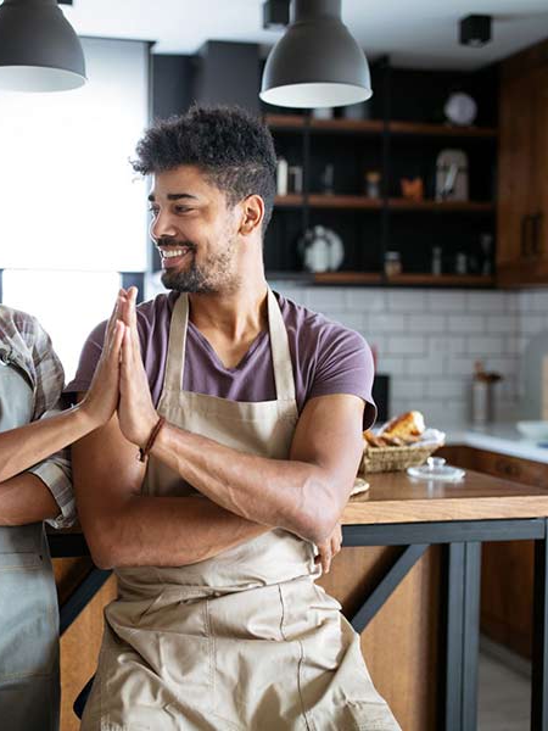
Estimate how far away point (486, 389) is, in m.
5.277
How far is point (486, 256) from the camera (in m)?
5.354
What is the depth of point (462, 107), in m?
5.211
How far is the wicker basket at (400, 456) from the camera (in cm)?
267.0
